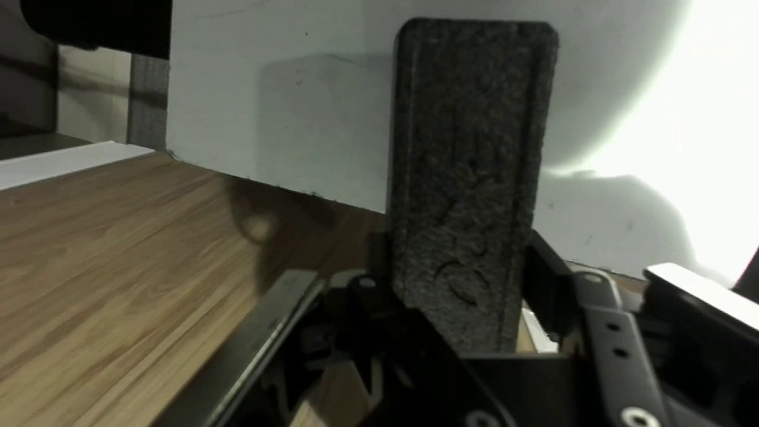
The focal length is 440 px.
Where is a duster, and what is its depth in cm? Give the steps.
Location: (475, 143)
Edge pixels: (388, 181), (537, 189)
Apparent size = √((537 - 388)² + (189 - 181)²) = 149 px
Actual size ≈ 5.2 cm
Distance from the camera = focal length · actual size / apparent size = 440 · 5.2 / 149 = 15.4 cm
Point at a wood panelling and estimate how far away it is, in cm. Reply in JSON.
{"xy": [131, 273], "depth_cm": 68.2}
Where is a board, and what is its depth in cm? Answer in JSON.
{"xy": [286, 83], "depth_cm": 22.4}
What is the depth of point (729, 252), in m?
0.206
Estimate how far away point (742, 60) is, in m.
0.188
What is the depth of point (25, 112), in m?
1.320
